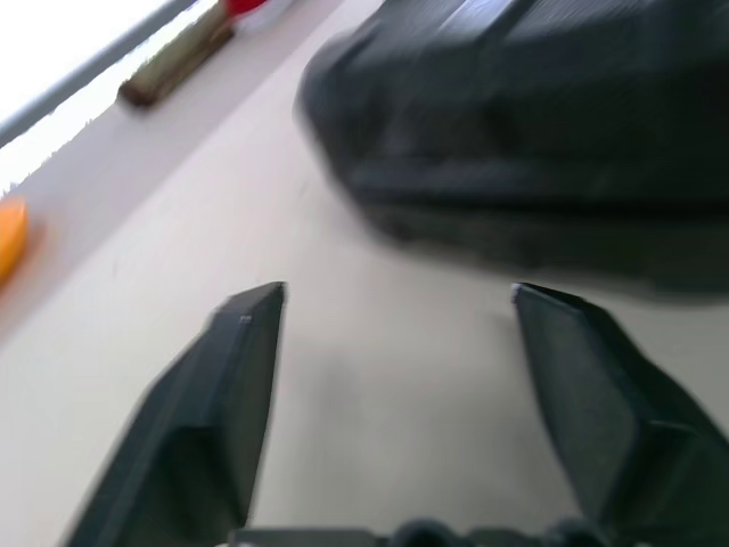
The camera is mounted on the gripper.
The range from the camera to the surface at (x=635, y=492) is 6.6 centimeters.
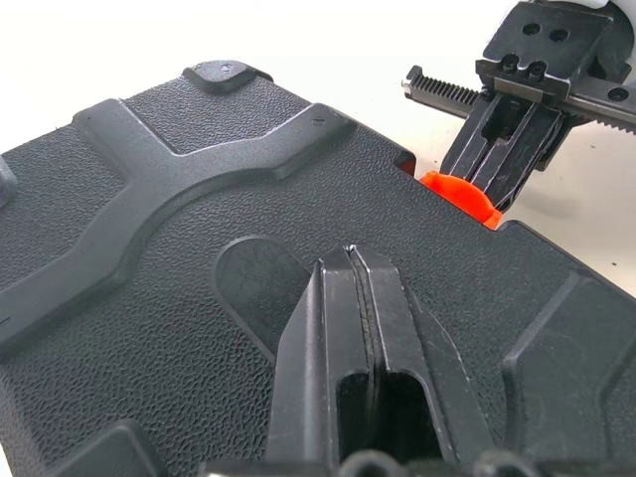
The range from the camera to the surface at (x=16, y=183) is 13.6 centimeters.
